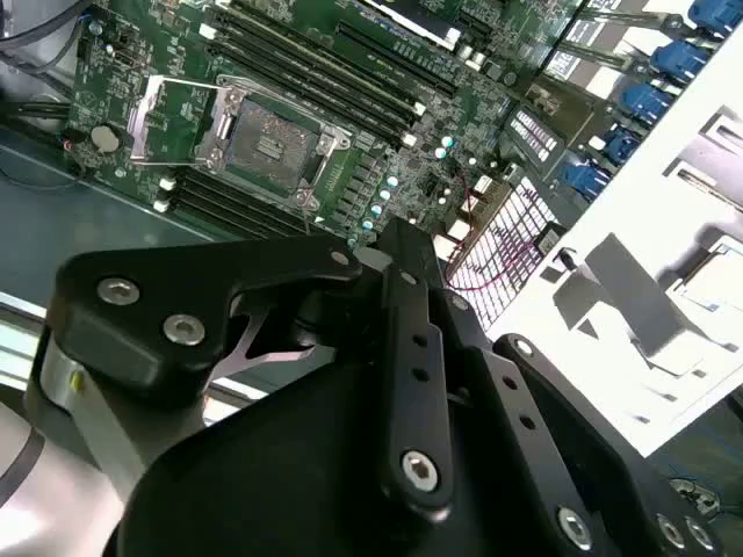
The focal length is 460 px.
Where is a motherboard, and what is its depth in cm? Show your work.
Pixel: (249, 118)
Endpoints: (70, 122), (504, 122)
Span in the image = 504 - 70 = 434 px
Actual span ≈ 32.1 cm
Distance from the camera = focal length × actual span / span in the image = 460 × 32.1 / 434 = 34.0 cm
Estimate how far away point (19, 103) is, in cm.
34.1
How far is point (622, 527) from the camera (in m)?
0.082
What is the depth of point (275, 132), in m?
0.337
